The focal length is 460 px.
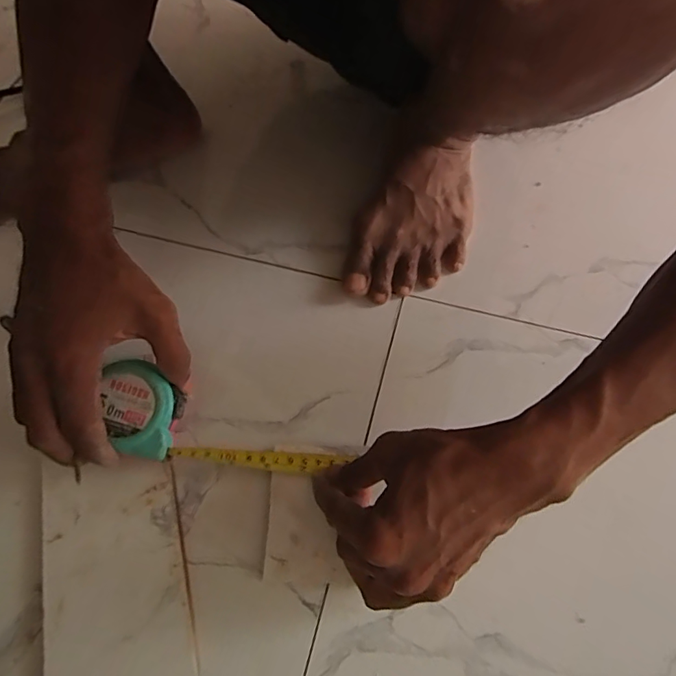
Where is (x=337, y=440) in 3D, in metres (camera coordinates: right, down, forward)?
(0.000, 0.078, 0.355)

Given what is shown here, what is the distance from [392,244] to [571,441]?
230 millimetres

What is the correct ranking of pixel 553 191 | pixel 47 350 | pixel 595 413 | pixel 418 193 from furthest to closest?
pixel 553 191
pixel 418 193
pixel 47 350
pixel 595 413

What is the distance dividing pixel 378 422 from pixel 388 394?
0.03 m

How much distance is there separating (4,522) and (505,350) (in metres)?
0.41

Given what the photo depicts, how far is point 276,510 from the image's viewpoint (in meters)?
0.33

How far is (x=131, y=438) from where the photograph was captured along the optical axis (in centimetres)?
31.4

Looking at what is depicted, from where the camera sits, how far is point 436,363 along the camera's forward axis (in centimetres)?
38.1

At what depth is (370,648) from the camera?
297 mm

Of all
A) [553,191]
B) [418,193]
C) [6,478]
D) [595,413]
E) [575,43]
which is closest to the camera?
[575,43]

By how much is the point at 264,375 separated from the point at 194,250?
141mm

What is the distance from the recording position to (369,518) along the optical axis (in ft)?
0.83

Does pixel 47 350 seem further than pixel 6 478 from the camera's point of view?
No

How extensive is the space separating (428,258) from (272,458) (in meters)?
0.22

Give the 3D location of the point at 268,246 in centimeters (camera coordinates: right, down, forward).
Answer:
(-6.6, -8.7, 43.8)

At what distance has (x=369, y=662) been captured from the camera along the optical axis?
0.963 feet

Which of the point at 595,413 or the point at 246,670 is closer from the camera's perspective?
the point at 595,413

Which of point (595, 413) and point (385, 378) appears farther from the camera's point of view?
point (385, 378)

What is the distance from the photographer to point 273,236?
1.455 feet

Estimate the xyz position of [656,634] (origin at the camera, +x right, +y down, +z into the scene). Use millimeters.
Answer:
(207, 193, 299)

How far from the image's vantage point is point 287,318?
0.41 meters

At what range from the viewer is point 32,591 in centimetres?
31.4

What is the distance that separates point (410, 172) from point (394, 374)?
0.18 m
